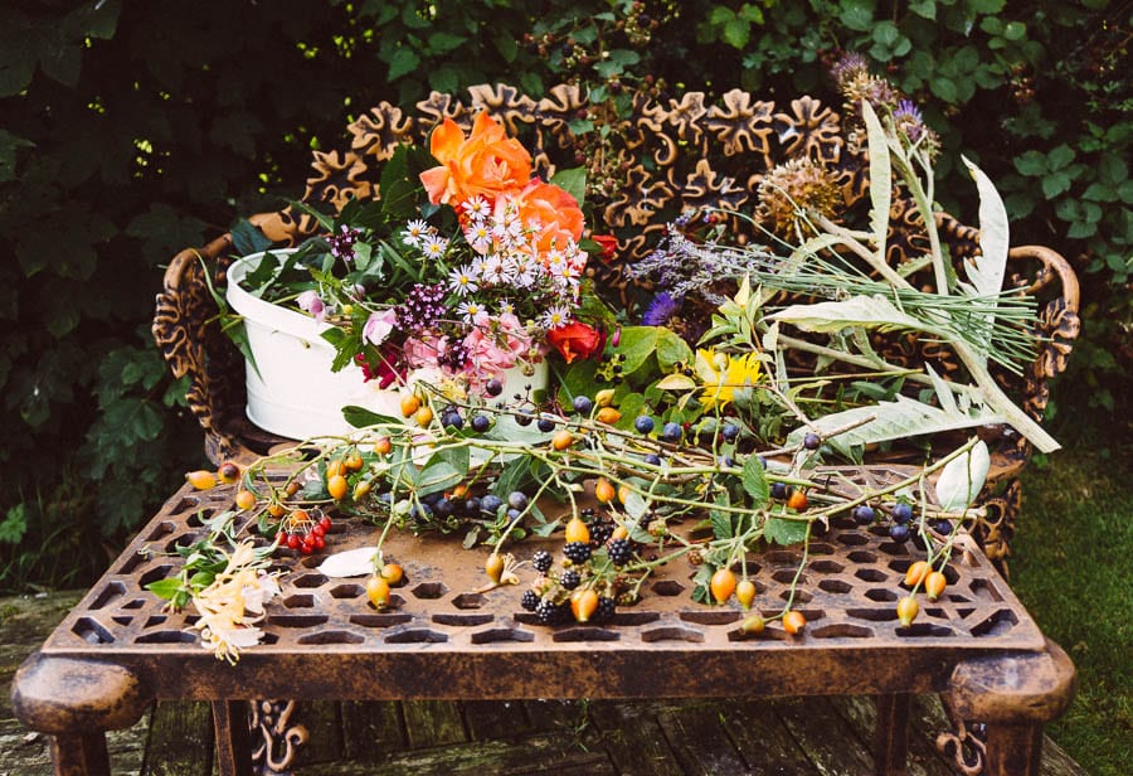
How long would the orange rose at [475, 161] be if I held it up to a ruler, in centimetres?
8.2 centimetres end to end.
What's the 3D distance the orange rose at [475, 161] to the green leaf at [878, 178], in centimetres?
They're about 35.1 centimetres apart.
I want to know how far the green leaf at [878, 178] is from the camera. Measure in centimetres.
The depth is 125.9 centimetres.
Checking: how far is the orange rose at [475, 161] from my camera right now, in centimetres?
Looks like 112.6 centimetres.
